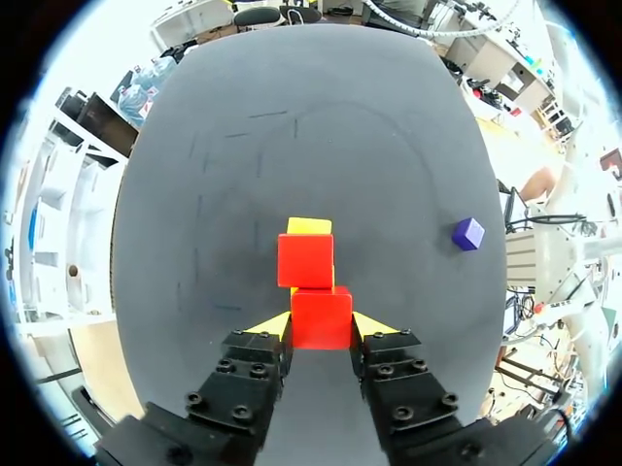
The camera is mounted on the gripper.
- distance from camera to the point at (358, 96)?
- 26.4 cm.
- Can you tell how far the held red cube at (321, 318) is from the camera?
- 10.0 cm.
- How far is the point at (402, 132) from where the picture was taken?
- 25.5 cm.
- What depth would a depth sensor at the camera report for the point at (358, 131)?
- 25.3 cm.
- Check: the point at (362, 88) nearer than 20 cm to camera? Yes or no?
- No.
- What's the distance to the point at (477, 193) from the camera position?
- 24.5 cm.
